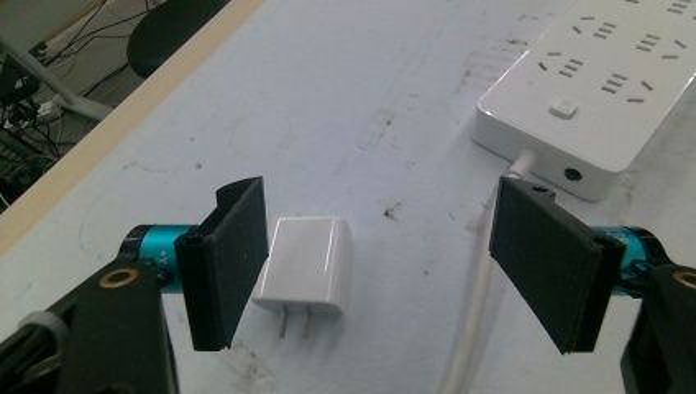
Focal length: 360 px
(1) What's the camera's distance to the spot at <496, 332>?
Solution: Approx. 0.177 m
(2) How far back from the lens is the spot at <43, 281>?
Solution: Approx. 0.249 m
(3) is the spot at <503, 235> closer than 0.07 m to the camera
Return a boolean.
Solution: False
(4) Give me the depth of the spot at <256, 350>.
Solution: Approx. 0.196 m
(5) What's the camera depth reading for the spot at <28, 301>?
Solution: Approx. 0.242 m
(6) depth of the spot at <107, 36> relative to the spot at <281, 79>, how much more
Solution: Approx. 1.491 m
